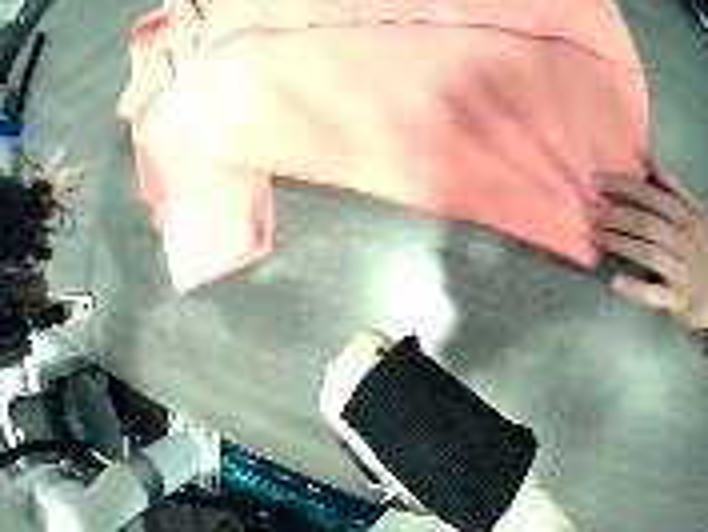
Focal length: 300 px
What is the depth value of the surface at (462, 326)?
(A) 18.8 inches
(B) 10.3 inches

B

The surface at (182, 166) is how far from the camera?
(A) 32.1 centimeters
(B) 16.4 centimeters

A

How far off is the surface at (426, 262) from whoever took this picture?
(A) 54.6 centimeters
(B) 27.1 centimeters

B

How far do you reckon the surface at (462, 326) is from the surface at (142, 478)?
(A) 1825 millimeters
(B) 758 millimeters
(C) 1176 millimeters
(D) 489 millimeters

D

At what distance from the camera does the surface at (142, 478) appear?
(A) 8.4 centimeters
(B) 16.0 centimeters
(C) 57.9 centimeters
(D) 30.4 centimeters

D

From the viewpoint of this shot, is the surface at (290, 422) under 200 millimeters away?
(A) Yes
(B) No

B

